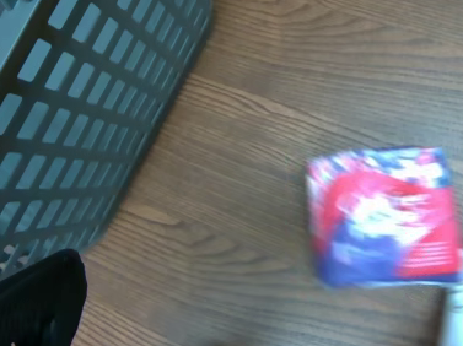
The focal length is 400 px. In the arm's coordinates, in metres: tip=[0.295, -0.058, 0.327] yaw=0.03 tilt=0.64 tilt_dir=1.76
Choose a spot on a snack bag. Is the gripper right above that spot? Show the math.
Snack bag: pixel (387, 242)
Going straight down, the gripper lands at: (319, 220)
Offset right in the image ~ 0.060 m
Offset up in the image ~ -0.018 m
Image right, in the arm's axes = (cos(yaw), sin(yaw)) = (cos(0.03), sin(0.03)) = (1.000, 0.030)
Image up, in the arm's axes = (-sin(yaw), cos(yaw)) = (-0.030, 1.000)
Move = offset right * image right + offset up * image up = 0.060 * (1.000, 0.030) + (-0.018) * (-0.030, 1.000) = (0.061, -0.016) m
Goal = tip + move = (0.295, -0.058) + (0.061, -0.016) = (0.356, -0.074) m
Distance to move = sqrt(0.061**2 + (-0.016)**2) = 0.063 m
Lined up (within 0.02 m)? 0.063 >= 0.02, so no
